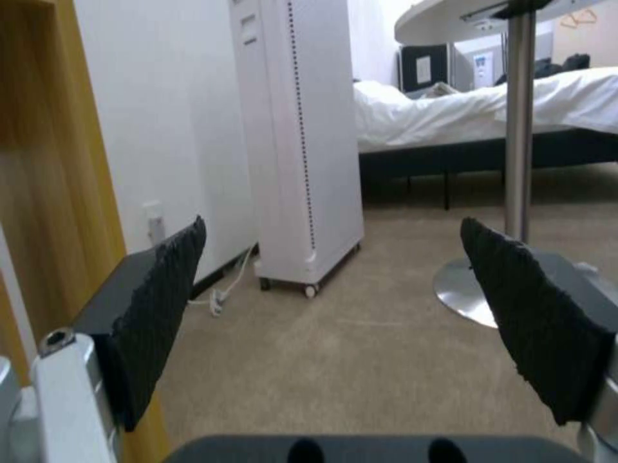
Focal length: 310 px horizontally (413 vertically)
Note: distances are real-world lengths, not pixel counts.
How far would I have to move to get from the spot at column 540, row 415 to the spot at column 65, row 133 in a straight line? 0.99 m
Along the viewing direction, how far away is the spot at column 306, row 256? 1.28 m
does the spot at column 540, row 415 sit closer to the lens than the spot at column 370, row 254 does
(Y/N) Y
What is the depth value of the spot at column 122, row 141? 1.19 m
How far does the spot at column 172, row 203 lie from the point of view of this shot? 1.38 m
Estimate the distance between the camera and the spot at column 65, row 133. 0.48 m
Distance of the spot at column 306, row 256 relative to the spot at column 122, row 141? 0.78 m
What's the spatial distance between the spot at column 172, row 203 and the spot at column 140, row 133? 0.25 m
